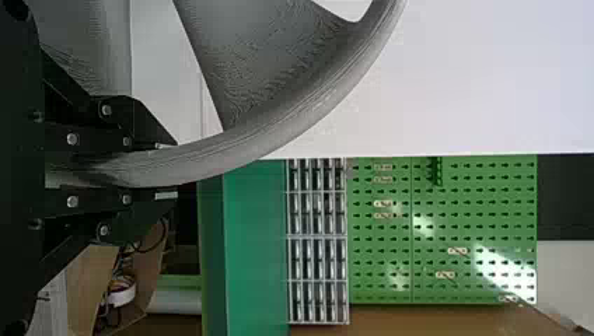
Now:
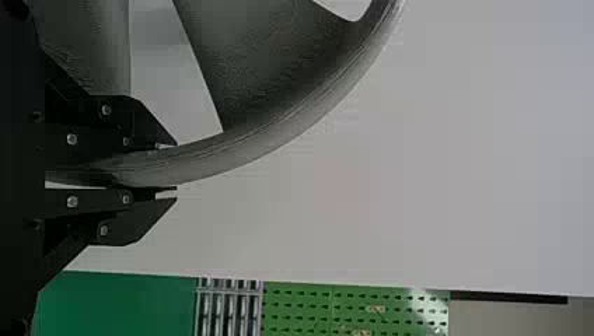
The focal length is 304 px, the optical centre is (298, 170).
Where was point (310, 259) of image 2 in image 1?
[453, 133]
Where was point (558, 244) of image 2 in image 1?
out of view
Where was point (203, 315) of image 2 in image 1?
[296, 259]
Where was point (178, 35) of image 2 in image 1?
out of view
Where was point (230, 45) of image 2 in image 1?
moved
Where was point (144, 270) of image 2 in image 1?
[309, 154]
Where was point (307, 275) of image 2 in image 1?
[451, 147]
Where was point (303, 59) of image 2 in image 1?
moved
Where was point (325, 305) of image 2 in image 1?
[406, 250]
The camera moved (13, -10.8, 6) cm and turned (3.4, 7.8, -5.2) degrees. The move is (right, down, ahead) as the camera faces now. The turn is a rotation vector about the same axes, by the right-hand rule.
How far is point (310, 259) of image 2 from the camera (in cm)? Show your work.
Same point in image 1: (453, 133)
Lens distortion: small
Without the rotation = (453, 133) rotated by (-3.4, -7.8, 5.2) degrees = (405, 164)
Shift in x = 405 - 310 = 95 px
Pixels from centre = 405 - 298 = 107 px
Depth = (focal length × move right - pixels from centre × move ahead) / shift = (304 × 13 - 107 × 6) / 95 = (3952 - 642) / 95 = 3310 / 95 = 34.8 cm
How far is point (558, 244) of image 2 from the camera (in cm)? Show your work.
Same point in image 1: out of view, so can't triangulate
Depth ≈ 35.7 cm
